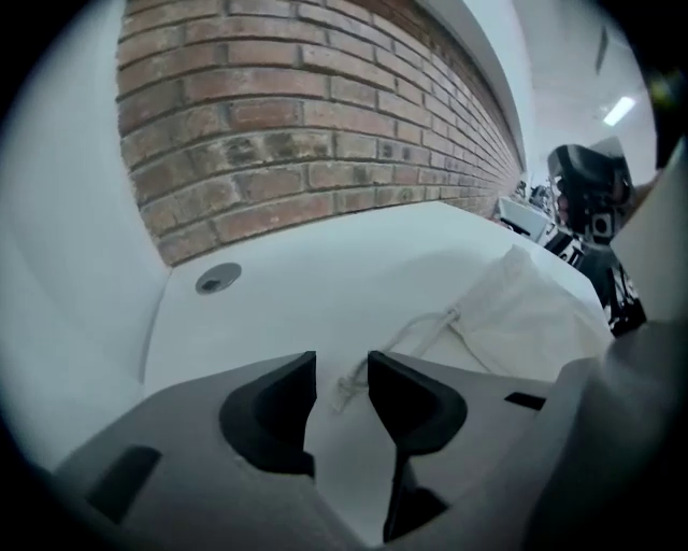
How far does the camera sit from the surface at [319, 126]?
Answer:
About 233 mm.
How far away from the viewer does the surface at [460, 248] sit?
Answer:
About 260 mm.
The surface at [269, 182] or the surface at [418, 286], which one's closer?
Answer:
The surface at [418, 286].
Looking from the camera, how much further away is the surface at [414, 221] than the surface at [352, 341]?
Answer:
About 224 mm.
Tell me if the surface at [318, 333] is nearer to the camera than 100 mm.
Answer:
No.
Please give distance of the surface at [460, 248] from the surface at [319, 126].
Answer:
About 340 mm.
